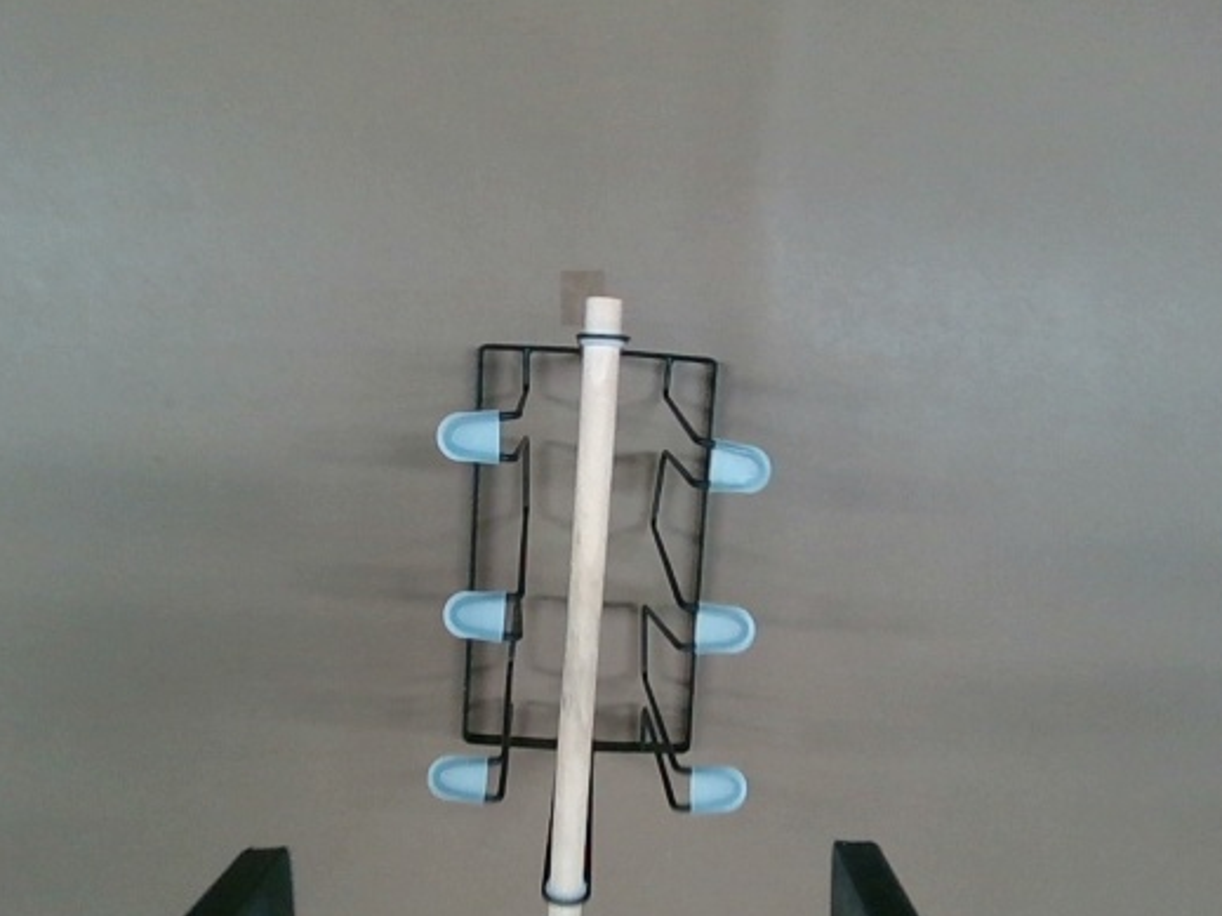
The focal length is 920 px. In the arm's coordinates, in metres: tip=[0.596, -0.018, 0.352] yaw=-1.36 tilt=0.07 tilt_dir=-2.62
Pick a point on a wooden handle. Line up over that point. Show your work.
Wooden handle: pixel (582, 625)
Going straight down, the gripper lands at: (586, 613)
Gap right in the image ≈ -0.001 m
Gap up in the image ≈ -0.005 m
Image right, in the arm's axes = (cos(yaw), sin(yaw)) = (cos(-1.36), sin(-1.36)) = (0.209, -0.978)
Image up, in the arm's axes = (-sin(yaw), cos(yaw)) = (0.978, 0.209)
Move = gap right × image right + gap up × image up = -0.001 × (0.209, -0.978) + (-0.005) × (0.978, 0.209) = (-0.005, 0.000) m
Goal = tip + move = (0.596, -0.018) + (-0.005, 0.000) = (0.591, -0.018) m
Distance to move = √((-0.005)² + 0.000²) = 0.005 m
Already lined up (within 0.02 m)? 0.005 < 0.02, so yes
